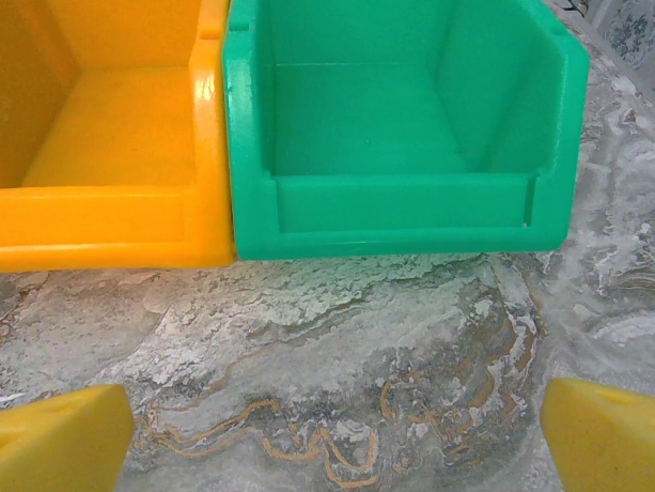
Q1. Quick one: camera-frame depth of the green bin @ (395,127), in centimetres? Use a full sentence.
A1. The green bin @ (395,127) sits 23.2 centimetres from the camera.

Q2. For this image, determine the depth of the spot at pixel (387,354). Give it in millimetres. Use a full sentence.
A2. In this image, the depth of the spot at pixel (387,354) is roughly 156 millimetres.

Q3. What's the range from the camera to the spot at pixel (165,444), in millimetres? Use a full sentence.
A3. From where the picture was taken, the spot at pixel (165,444) is about 137 millimetres away.

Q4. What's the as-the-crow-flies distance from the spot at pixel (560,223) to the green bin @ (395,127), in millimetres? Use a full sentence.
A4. The actual distance between the spot at pixel (560,223) and the green bin @ (395,127) is close to 111 millimetres.

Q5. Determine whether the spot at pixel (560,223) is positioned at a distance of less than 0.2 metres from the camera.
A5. yes

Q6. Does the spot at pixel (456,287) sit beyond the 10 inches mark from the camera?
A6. no

